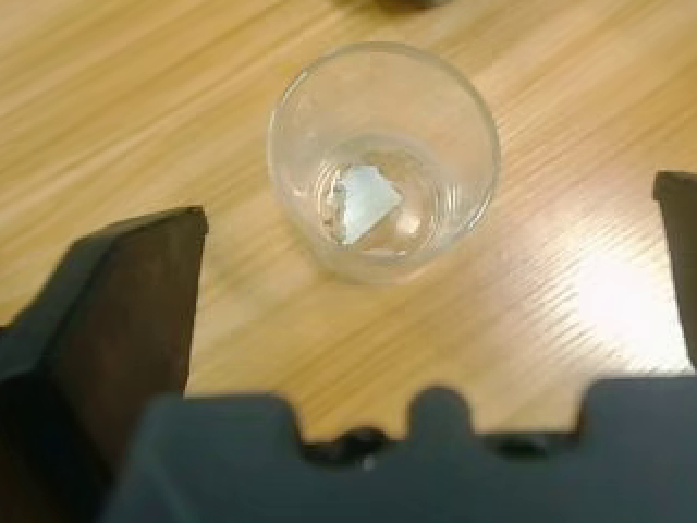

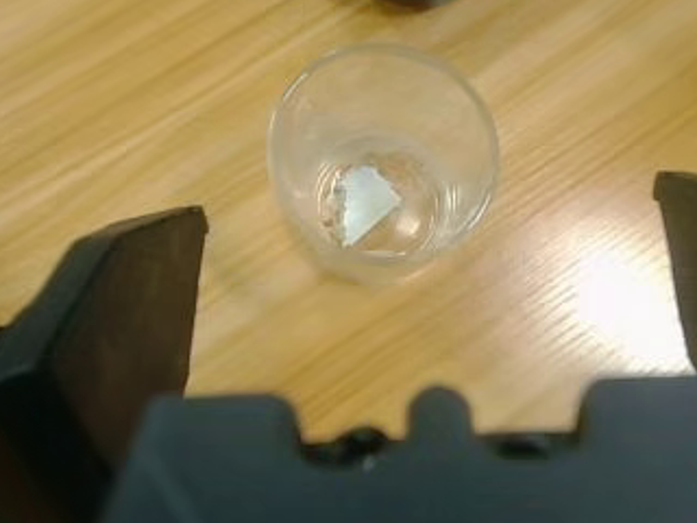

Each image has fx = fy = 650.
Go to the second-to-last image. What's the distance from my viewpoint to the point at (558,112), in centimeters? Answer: Approx. 28.5 centimeters.
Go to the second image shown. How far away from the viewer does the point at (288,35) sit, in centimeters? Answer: Approx. 29.0 centimeters.
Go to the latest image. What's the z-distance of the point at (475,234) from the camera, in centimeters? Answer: Approx. 27.9 centimeters.
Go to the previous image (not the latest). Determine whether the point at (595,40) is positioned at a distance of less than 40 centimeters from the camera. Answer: Yes.
